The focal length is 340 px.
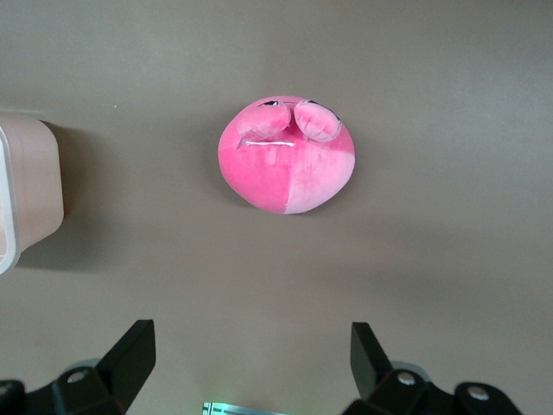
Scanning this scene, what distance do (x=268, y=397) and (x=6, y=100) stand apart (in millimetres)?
689

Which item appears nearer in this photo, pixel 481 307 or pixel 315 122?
pixel 315 122

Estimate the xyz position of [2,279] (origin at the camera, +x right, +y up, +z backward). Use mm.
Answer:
(-506, -129, -606)

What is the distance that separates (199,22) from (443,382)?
0.752 meters

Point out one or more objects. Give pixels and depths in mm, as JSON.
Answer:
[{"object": "box", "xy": [30, 191], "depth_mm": 465}, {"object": "toy", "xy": [287, 169], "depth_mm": 407}]

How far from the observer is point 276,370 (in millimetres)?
631

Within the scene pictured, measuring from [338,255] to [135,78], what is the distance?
1.419ft

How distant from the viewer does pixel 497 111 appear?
0.507 meters

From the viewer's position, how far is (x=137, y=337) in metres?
0.133

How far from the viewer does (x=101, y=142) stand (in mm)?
539

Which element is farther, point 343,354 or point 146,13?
point 343,354

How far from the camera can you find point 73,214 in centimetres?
57.1

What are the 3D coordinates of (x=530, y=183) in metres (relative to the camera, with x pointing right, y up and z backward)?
(0.403, 0.040, -0.530)

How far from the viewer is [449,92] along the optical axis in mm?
502

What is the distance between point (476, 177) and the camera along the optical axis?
0.532m

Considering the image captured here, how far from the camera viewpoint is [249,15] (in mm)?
487

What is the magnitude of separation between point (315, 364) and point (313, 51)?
21.34 inches
